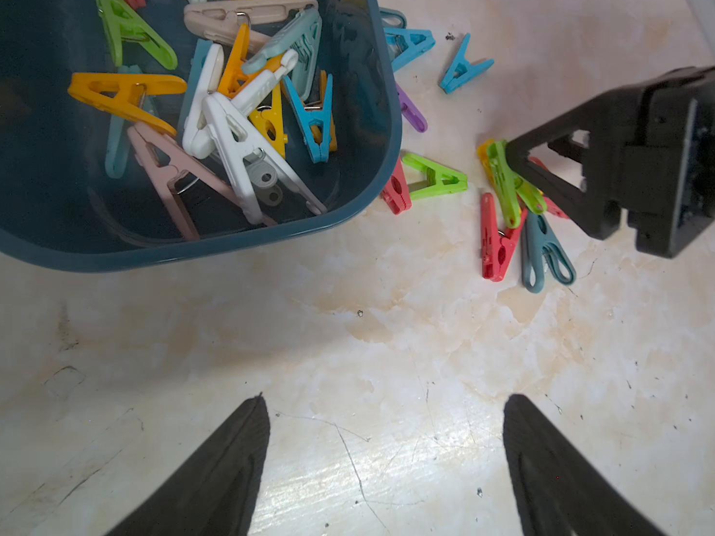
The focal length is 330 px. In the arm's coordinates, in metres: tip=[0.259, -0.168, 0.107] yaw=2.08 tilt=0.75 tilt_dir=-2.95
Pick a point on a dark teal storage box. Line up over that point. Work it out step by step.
Dark teal storage box: at (4, 14)
Going straight down, the gripper lands at: (332, 371)
Error right in the image ≈ -0.147 m
Error up in the image ≈ 0.144 m
Image right, in the arm's axes = (cos(yaw), sin(yaw)) = (cos(2.08), sin(2.08)) = (-0.487, 0.873)
Image up, in the arm's axes = (-sin(yaw), cos(yaw)) = (-0.873, -0.487)
Move = error right × image right + error up × image up = -0.147 × (-0.487, 0.873) + 0.144 × (-0.873, -0.487) = (-0.054, -0.198) m
Goal = tip + move = (0.259, -0.168) + (-0.054, -0.198) = (0.205, -0.366) m
Length of the move = √((-0.054)² + (-0.198)²) = 0.205 m
Lined up before moving (within 0.02 m)? 0.205 ≥ 0.02, so no
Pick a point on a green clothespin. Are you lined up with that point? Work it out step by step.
Green clothespin: at (123, 24)
Going straight down, the gripper lands at: (332, 371)
Error right in the image ≈ -0.116 m
Error up in the image ≈ 0.167 m
Image right, in the arm's axes = (cos(yaw), sin(yaw)) = (cos(2.08), sin(2.08)) = (-0.487, 0.873)
Image up, in the arm's axes = (-sin(yaw), cos(yaw)) = (-0.873, -0.487)
Move = error right × image right + error up × image up = -0.116 × (-0.487, 0.873) + 0.167 × (-0.873, -0.487) = (-0.089, -0.183) m
Goal = tip + move = (0.259, -0.168) + (-0.089, -0.183) = (0.170, -0.351) m
Length of the move = √((-0.089)² + (-0.183)²) = 0.203 m
Lined up (within 0.02 m)? 0.203 ≥ 0.02, so no
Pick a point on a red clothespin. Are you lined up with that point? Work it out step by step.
Red clothespin: at (499, 244)
Going straight down, the gripper lands at: (332, 371)
Error right in the image ≈ 0.112 m
Error up in the image ≈ 0.074 m
Image right, in the arm's axes = (cos(yaw), sin(yaw)) = (cos(2.08), sin(2.08)) = (-0.487, 0.873)
Image up, in the arm's axes = (-sin(yaw), cos(yaw)) = (-0.873, -0.487)
Move = error right × image right + error up × image up = 0.112 × (-0.487, 0.873) + 0.074 × (-0.873, -0.487) = (-0.119, 0.062) m
Goal = tip + move = (0.259, -0.168) + (-0.119, 0.062) = (0.140, -0.106) m
Length of the move = √((-0.119)² + 0.062²) = 0.134 m
Lined up (within 0.02 m)? 0.134 ≥ 0.02, so no
